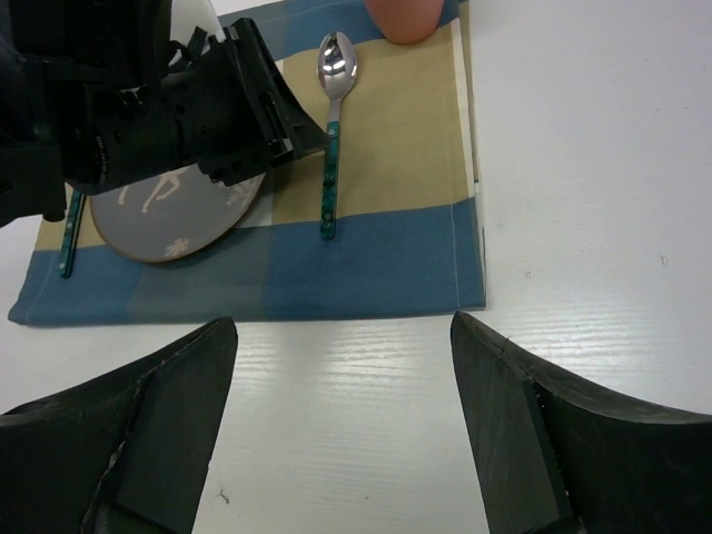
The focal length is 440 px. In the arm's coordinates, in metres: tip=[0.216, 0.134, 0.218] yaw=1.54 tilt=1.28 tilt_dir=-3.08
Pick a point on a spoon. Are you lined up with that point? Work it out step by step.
Spoon: pixel (337, 66)
Where the gripper would land if lowered vertically: (432, 392)
Error right in the picture: about -0.063 m
Error up in the picture: about 0.301 m
Picture right, in the arm's axes = (cos(yaw), sin(yaw)) = (cos(1.54), sin(1.54)) = (0.031, 1.000)
Picture up, in the arm's axes = (-sin(yaw), cos(yaw)) = (-1.000, 0.031)
Move = error right * picture right + error up * picture up = -0.063 * (0.031, 1.000) + 0.301 * (-1.000, 0.031) = (-0.303, -0.054) m
Goal = tip + move = (0.216, 0.134) + (-0.303, -0.054) = (-0.087, 0.080) m
Distance to move = sqrt((-0.303)^2 + (-0.054)^2) = 0.308 m
Lined up (within 0.02 m)? 0.308 >= 0.02, so no
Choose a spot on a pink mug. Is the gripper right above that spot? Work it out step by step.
Pink mug: pixel (406, 21)
Where the gripper would land if lowered vertically: (432, 392)
Error right in the picture: about 0.007 m, after correcting for the viewing angle (in raw pixels, the point is left of the landing spot)
Error up in the picture: about 0.319 m
Picture right, in the arm's axes = (cos(yaw), sin(yaw)) = (cos(1.54), sin(1.54)) = (0.031, 1.000)
Picture up, in the arm's axes = (-sin(yaw), cos(yaw)) = (-1.000, 0.031)
Move = error right * picture right + error up * picture up = 0.007 * (0.031, 1.000) + 0.319 * (-1.000, 0.031) = (-0.319, 0.017) m
Goal = tip + move = (0.216, 0.134) + (-0.319, 0.017) = (-0.103, 0.151) m
Distance to move = sqrt((-0.319)^2 + 0.017^2) = 0.319 m
Lined up (within 0.02 m)? 0.319 >= 0.02, so no
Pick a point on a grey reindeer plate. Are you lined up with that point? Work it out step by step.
Grey reindeer plate: pixel (159, 219)
Where the gripper would land if lowered vertically: (432, 392)
Error right in the picture: about -0.254 m
Error up in the picture: about 0.173 m
Picture right, in the arm's axes = (cos(yaw), sin(yaw)) = (cos(1.54), sin(1.54)) = (0.031, 1.000)
Picture up, in the arm's axes = (-sin(yaw), cos(yaw)) = (-1.000, 0.031)
Move = error right * picture right + error up * picture up = -0.254 * (0.031, 1.000) + 0.173 * (-1.000, 0.031) = (-0.181, -0.249) m
Goal = tip + move = (0.216, 0.134) + (-0.181, -0.249) = (0.035, -0.115) m
Distance to move = sqrt((-0.181)^2 + (-0.249)^2) = 0.308 m
Lined up (within 0.02 m)? 0.308 >= 0.02, so no
